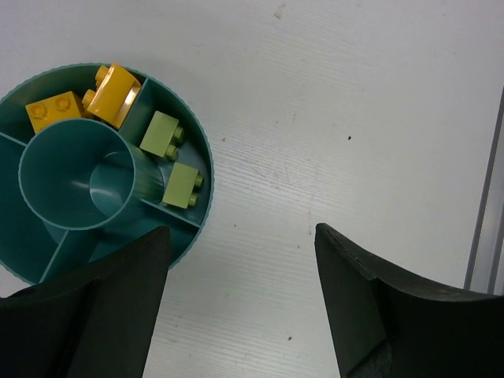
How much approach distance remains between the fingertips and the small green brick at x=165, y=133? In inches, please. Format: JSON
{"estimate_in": 4.2}
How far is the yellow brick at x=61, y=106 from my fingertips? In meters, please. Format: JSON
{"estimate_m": 0.159}
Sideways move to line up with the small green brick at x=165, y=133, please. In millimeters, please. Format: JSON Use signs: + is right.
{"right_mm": -61}
